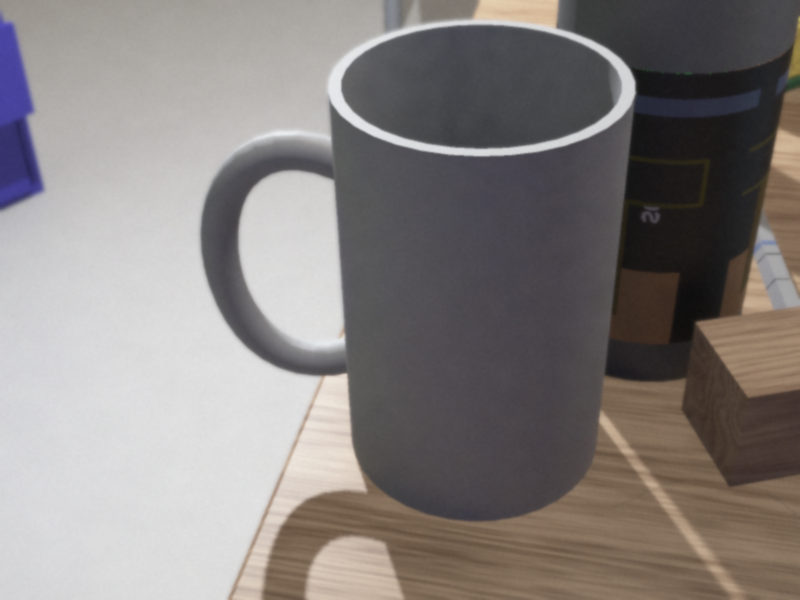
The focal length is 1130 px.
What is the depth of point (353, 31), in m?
2.416
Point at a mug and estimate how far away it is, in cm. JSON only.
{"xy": [457, 257], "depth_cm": 25.2}
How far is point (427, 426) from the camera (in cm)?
28.5
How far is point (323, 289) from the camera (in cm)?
166.7
